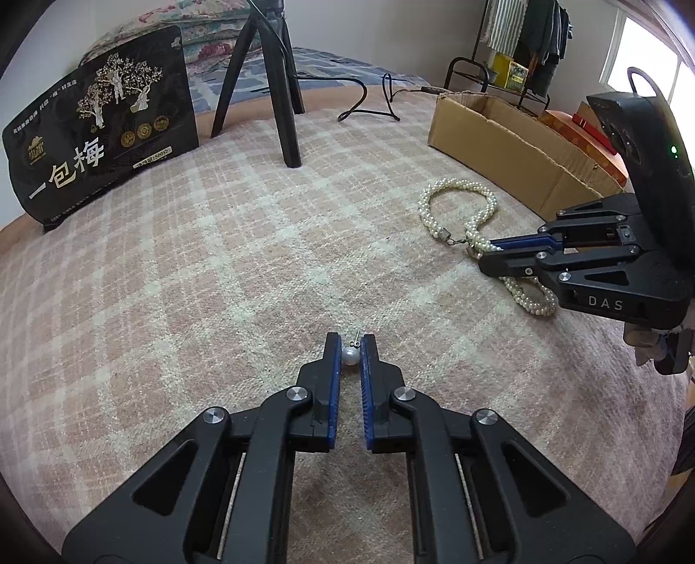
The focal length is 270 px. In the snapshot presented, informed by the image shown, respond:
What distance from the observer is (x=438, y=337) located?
0.133m

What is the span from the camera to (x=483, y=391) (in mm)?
115

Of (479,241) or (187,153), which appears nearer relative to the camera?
(479,241)

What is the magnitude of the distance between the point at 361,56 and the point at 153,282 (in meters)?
1.778

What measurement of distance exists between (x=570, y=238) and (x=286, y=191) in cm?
21.0

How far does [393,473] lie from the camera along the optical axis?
0.091m

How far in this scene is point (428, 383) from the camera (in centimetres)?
11.7

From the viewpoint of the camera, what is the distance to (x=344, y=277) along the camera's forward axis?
0.493 ft

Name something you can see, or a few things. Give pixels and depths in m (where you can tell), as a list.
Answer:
- clothes rack [521, 44]
- pink checked blanket [217, 269]: 0.145 m
- pearl earring [350, 355]: 0.118 m

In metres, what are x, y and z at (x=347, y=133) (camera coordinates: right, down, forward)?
(-0.001, -0.154, 0.266)

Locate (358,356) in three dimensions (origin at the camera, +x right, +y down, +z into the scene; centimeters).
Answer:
(0.5, 3.8, 11.9)

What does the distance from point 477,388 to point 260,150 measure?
26.2cm

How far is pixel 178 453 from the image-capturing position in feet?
0.159

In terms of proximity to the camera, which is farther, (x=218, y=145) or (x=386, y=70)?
(x=386, y=70)

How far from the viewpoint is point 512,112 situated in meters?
0.287

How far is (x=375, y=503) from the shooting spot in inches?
3.24

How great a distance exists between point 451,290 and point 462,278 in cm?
1.4

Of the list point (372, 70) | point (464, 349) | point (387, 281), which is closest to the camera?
point (464, 349)
